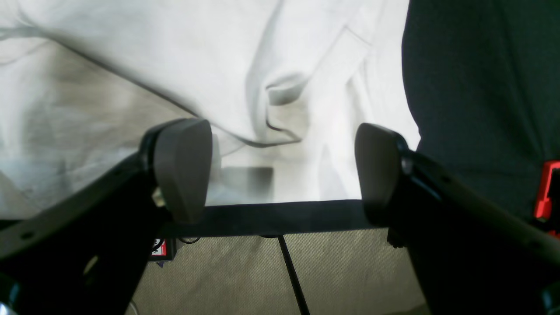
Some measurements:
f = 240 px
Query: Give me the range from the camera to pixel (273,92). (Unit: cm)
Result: 15.0 cm
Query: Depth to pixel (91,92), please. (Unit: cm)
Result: 13.6 cm
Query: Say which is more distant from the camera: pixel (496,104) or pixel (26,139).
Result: Pixel (496,104)
